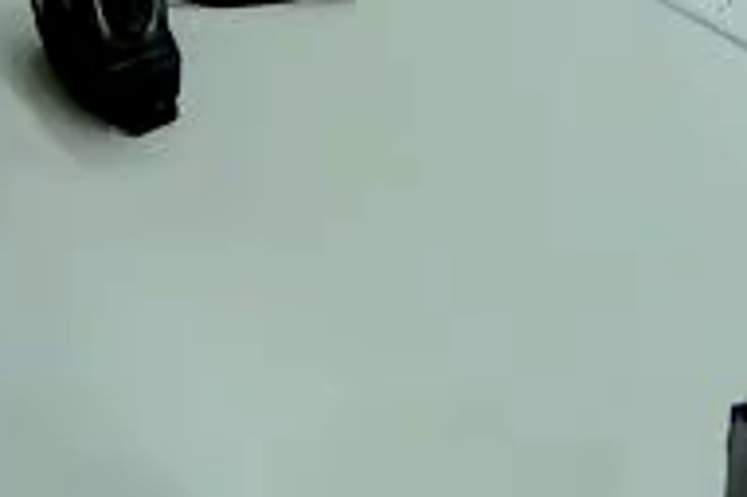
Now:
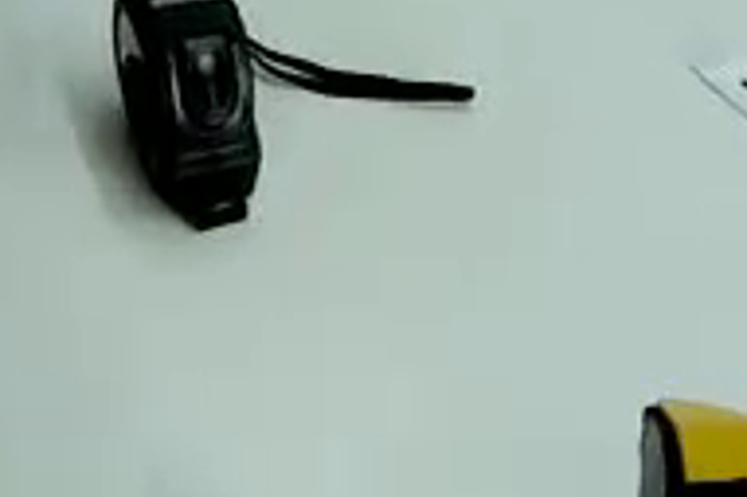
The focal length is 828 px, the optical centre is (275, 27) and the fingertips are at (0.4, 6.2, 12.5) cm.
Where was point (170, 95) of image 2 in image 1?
[92, 13]
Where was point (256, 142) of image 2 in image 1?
[174, 46]
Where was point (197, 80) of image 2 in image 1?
out of view
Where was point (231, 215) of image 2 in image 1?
[165, 116]
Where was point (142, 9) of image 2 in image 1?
out of view
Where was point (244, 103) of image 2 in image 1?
[158, 12]
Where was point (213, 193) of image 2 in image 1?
[148, 95]
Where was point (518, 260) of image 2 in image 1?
[426, 118]
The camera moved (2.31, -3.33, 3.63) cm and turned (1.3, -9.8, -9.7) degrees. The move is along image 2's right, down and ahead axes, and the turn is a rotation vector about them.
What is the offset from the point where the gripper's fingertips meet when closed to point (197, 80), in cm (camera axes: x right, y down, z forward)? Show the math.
Same point in image 1: out of view, so can't triangulate
Estimated depth ≈ 31.6 cm
Right of the camera = (x - centre x) × depth / focal length = (197 - 275) × 31.6 / 828 = -3.0 cm
Down from the camera = (y - centre y) × depth / focal length = (80 - 27) × 31.6 / 828 = 2.0 cm
From the fingertips = (right, down, depth) - fingertips = (-3.0, 2.0, 31.6) - (0.4, 6.2, 12.5) = (-3.4, -4.2, 19.1) cm
Between the fingers? no
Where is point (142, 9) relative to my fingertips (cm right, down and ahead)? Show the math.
Same point in image 1: out of view, so can't triangulate
Estimated depth ≈ 32.8 cm
Right of the camera = (x - centre x) × depth / focal length = (142 - 275) × 32.8 / 828 = -5.3 cm
Down from the camera = (y - centre y) × depth / focal length = (9 - 27) × 32.8 / 828 = -0.7 cm
From the fingertips = (right, down, depth) - fingertips = (-5.3, -0.7, 32.8) - (0.4, 6.2, 12.5) = (-5.7, -6.9, 20.3) cm
Between the fingers? no
